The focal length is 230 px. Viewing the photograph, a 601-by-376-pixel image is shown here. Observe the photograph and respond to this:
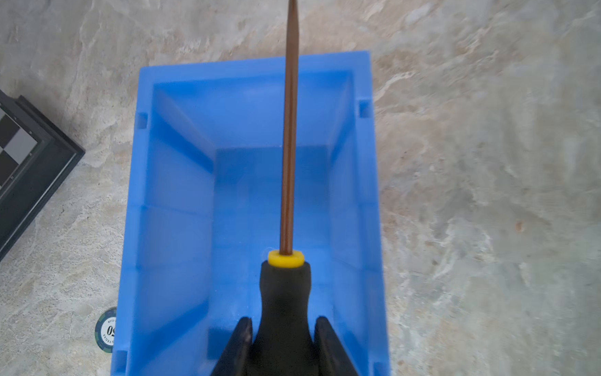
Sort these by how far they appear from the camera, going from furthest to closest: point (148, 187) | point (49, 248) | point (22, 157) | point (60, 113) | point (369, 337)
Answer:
point (60, 113) > point (49, 248) > point (22, 157) > point (148, 187) > point (369, 337)

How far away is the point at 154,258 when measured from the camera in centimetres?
15.1

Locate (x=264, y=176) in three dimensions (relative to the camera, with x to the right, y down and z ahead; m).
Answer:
(-0.039, -0.011, 0.243)

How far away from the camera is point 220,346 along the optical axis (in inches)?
8.78

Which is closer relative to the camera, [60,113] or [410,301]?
[410,301]

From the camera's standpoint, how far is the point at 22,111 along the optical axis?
239 mm

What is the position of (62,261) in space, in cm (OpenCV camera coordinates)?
(-27.4, 7.9, 24.5)

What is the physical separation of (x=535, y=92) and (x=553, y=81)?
0.021 m

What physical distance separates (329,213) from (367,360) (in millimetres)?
128

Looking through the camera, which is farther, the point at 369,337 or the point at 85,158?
the point at 85,158

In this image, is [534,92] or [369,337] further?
[534,92]

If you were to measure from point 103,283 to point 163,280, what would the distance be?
148 mm

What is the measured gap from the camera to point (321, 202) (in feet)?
0.785

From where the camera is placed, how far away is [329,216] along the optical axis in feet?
0.778

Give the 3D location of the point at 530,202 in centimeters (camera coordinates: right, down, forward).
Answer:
(22.1, 1.3, 23.9)

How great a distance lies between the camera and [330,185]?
9.43 inches

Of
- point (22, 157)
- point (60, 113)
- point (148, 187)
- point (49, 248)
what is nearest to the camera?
point (148, 187)

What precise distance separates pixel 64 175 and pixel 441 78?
0.446 m

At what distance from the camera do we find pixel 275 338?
8.1 centimetres

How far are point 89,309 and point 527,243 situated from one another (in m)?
0.452

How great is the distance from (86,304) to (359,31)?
42.1cm

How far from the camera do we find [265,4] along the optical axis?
0.934 ft

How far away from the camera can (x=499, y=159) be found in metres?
0.246
